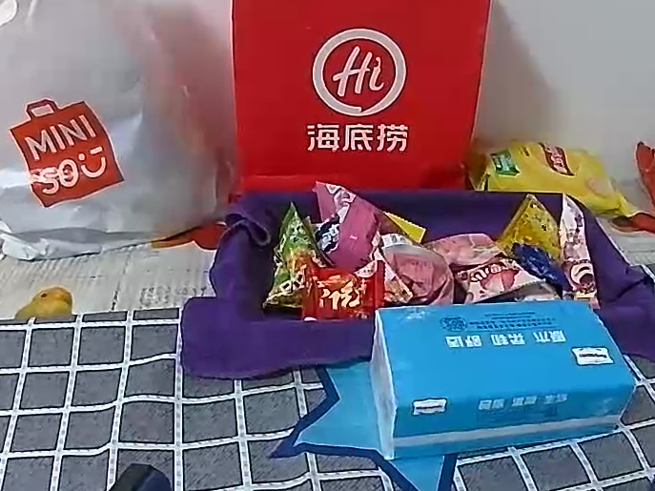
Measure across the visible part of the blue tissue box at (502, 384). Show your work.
Real size ~ 9.2 cm
Endpoints: (496, 303), (508, 445)
Apparent size = sqrt((508 - 496)**2 + (445 - 303)**2) = 143 px
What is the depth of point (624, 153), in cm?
72.7
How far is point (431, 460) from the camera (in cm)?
35.7
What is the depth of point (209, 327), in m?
0.39
